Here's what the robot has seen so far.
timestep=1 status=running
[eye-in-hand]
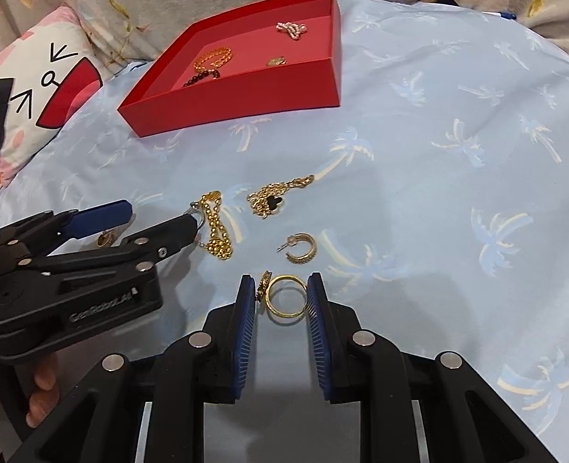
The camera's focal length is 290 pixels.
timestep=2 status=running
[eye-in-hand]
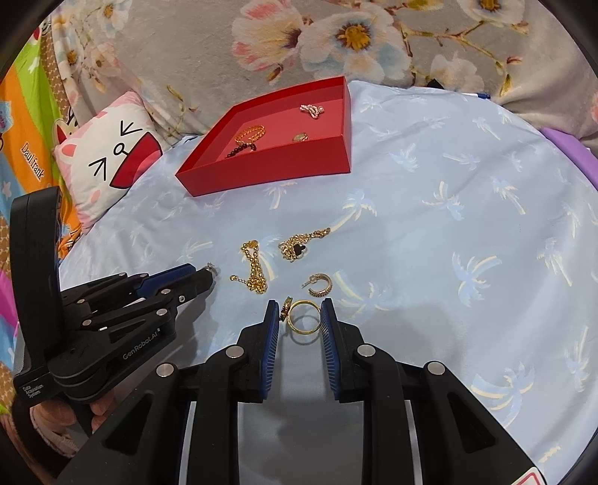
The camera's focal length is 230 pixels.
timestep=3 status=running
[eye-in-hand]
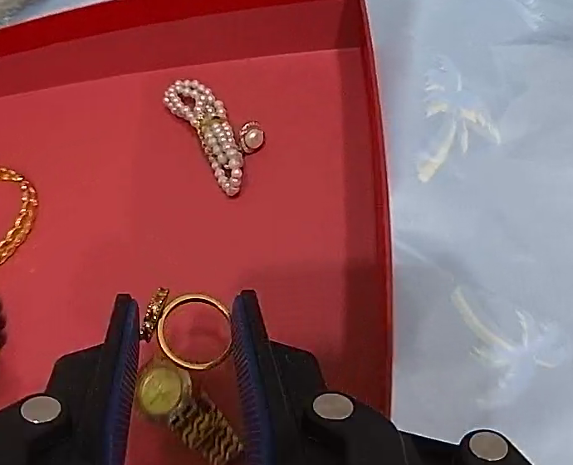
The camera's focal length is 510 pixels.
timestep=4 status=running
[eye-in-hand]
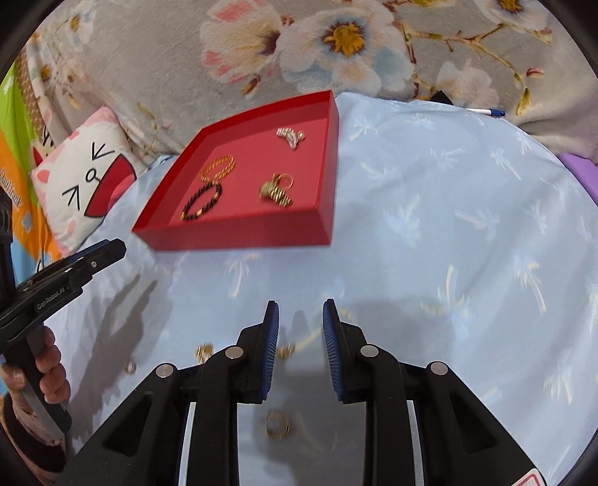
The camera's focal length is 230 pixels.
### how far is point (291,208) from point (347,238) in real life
2.4 inches

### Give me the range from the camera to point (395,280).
6.3 inches

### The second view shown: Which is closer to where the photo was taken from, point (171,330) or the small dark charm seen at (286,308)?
Point (171,330)

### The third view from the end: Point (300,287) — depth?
6.6 inches

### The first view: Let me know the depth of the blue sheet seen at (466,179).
6.1 inches

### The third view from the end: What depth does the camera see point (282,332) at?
5.8 inches

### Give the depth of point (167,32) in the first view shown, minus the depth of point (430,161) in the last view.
10.0 inches

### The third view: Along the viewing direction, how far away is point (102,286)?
7.7 inches

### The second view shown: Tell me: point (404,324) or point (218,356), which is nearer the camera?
Point (218,356)

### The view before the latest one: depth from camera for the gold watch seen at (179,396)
6.3 inches

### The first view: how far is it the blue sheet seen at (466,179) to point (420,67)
6.2 inches

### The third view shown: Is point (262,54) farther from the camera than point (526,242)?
Yes

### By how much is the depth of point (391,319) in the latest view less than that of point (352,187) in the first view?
1.3 inches

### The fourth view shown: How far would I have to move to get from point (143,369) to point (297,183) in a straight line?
10.0 inches

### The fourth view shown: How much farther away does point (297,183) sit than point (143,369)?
3.6 inches

